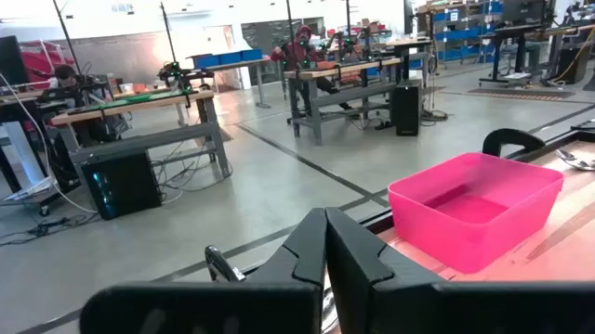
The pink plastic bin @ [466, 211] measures 203 mm across.
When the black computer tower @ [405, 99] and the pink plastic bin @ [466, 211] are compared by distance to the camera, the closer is the pink plastic bin.
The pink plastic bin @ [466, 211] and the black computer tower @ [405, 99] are 3343 mm apart.
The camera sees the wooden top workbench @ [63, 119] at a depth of 2270 mm.
